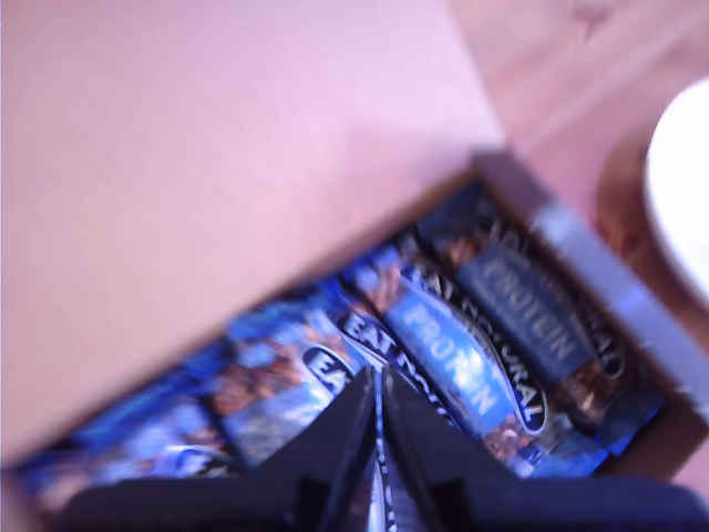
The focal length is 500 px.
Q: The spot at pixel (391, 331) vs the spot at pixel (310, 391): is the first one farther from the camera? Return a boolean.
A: true
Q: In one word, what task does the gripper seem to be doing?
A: Picking
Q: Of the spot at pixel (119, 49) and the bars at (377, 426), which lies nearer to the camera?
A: the bars at (377, 426)
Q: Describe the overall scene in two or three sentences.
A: An open cardboard box holding several wrapped snack bars in blue packaging sits on a wooden surface. The dark jaws of a gripper reach in from the bottom edge, and part of a round white object is visible at the right. The image is somewhat blurry.
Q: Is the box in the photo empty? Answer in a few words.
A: No, it isn't.
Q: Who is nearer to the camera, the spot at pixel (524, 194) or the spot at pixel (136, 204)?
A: the spot at pixel (136, 204)
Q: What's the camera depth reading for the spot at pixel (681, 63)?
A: around 38.8 cm
